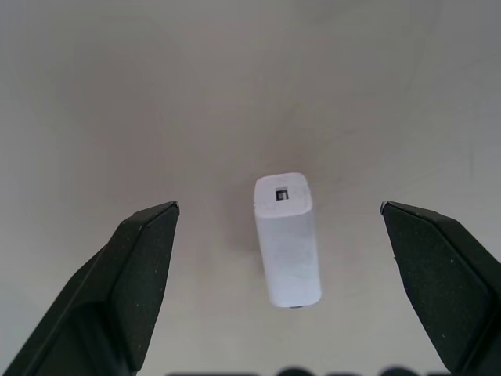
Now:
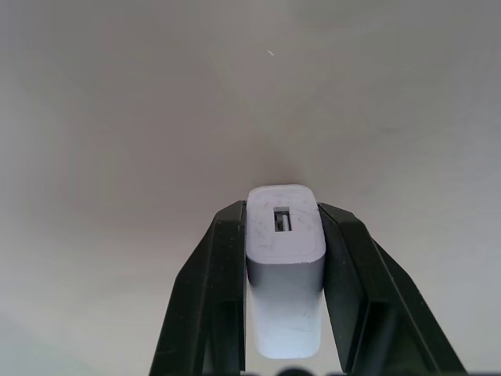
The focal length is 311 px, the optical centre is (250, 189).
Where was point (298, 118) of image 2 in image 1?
[284, 119]
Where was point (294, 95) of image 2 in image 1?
[280, 101]
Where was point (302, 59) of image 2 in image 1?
[284, 74]
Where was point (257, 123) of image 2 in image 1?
[252, 124]
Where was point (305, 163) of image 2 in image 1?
[291, 156]
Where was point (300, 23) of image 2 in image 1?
[281, 48]
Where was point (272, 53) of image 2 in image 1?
[261, 70]
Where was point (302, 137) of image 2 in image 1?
[288, 134]
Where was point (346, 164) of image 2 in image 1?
[323, 156]
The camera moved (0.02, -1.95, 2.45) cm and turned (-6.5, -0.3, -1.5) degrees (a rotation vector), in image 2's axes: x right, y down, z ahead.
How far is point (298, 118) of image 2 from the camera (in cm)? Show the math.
Same point in image 1: (284, 119)
Lens distortion: small
Without the rotation = (284, 119) rotated by (6.5, 0.3, 1.5) degrees = (289, 82)
Disparity in y = 82 - 118 = -36 px
Pixels from centre = 82 - 189 = -107 px
Depth = (focal length × move down - pixels from centre × move ahead) / disparity = (311 × (-1.95) - (-107) × 2.45) / (-36) = (-606.45 - (-262.15)) / (-36) = -344.3 / (-36) = 9.6 cm
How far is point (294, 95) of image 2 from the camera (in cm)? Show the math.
Same point in image 1: (280, 101)
Lens distortion: small
Without the rotation = (280, 101) rotated by (6.5, 0.3, 1.5) degrees = (286, 62)
Disparity in y = 62 - 95 = -33 px
Pixels from centre = 62 - 189 = -127 px
Depth = (focal length × move down - pixels from centre × move ahead) / disparity = (311 × (-1.95) - (-127) × 2.45) / (-33) = (-606.45 - (-311.15)) / (-33) = -295.3 / (-33) = 8.9 cm
